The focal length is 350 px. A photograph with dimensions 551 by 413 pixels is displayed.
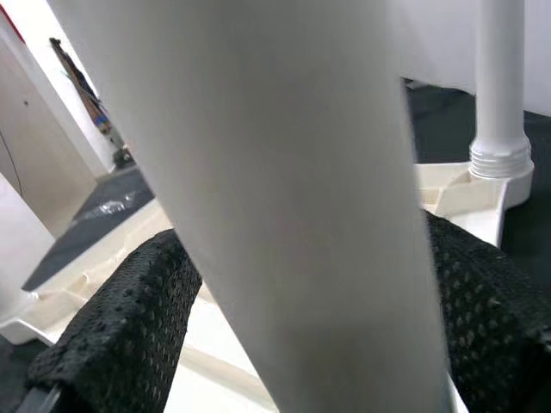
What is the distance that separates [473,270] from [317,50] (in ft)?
0.157

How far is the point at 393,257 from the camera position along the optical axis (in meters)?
0.059

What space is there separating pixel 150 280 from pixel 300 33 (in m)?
0.051

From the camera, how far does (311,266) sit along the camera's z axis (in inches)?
2.25

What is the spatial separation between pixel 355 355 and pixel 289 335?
1.2cm

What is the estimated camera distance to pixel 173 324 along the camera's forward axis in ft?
0.235

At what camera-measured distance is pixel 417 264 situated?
62 mm

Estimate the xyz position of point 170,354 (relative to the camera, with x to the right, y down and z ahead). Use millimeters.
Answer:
(-22, 30, 70)

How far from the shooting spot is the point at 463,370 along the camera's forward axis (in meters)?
0.068

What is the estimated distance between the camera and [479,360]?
0.204 ft

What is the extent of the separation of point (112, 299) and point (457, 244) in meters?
0.068

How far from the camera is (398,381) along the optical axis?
66mm

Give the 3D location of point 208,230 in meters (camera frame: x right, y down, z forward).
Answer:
(-0.012, 0.004, 0.059)

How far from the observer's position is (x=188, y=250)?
63 mm

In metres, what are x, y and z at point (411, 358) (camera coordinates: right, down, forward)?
(0.025, 0.029, 0.066)

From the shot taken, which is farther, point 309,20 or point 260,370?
point 260,370

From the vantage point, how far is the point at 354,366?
0.063 meters

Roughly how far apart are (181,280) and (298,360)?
0.102 ft

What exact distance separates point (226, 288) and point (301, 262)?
1.5 cm
